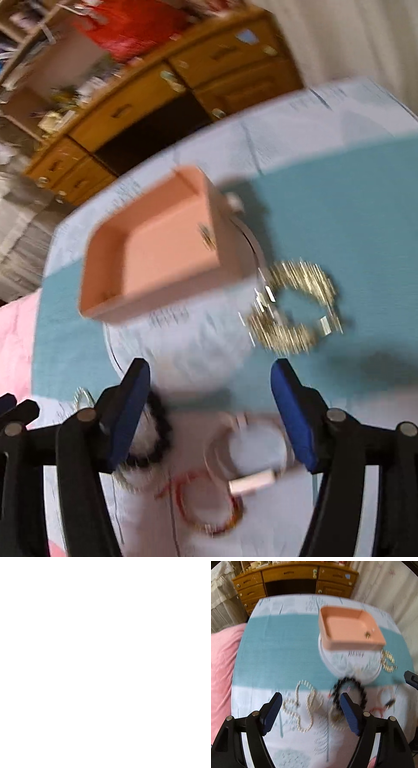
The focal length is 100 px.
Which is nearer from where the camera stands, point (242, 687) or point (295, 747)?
point (295, 747)

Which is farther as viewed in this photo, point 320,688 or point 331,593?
point 331,593

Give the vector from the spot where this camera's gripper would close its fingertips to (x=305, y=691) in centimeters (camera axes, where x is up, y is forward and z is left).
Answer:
(-1.5, 7.2, 1.3)

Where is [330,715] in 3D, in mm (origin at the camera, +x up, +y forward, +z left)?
(-108, 185, -36)

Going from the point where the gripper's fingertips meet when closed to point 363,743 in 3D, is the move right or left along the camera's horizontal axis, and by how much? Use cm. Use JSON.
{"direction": "right", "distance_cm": 3.8}

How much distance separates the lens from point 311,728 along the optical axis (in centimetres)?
17.3

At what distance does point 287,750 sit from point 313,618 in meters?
0.357

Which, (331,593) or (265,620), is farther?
(331,593)

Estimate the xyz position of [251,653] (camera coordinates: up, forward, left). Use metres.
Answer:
(0.031, 0.218, 0.164)

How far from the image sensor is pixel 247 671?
201mm

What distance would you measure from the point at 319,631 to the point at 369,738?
0.848ft

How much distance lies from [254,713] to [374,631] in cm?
33.9

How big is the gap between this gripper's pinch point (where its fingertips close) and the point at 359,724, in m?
0.079

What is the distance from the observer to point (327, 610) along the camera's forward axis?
0.832ft

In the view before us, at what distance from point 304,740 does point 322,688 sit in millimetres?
124

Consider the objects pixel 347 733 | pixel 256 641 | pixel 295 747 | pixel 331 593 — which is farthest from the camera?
pixel 331 593

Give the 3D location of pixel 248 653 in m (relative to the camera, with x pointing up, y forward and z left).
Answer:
(0.032, 0.217, 0.175)

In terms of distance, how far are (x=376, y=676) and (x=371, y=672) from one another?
18mm

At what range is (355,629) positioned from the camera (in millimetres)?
277

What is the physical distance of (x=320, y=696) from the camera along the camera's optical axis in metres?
0.199

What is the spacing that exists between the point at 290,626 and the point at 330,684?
0.191 m

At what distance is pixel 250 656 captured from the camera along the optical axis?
0.707 feet

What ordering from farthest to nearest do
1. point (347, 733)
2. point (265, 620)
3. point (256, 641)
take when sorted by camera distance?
point (265, 620), point (256, 641), point (347, 733)

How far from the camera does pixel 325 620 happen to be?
274mm

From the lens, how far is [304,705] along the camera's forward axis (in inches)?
7.46

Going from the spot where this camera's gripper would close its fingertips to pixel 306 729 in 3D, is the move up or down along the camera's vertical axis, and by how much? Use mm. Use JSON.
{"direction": "down", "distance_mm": 94}

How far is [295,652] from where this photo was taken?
0.755ft
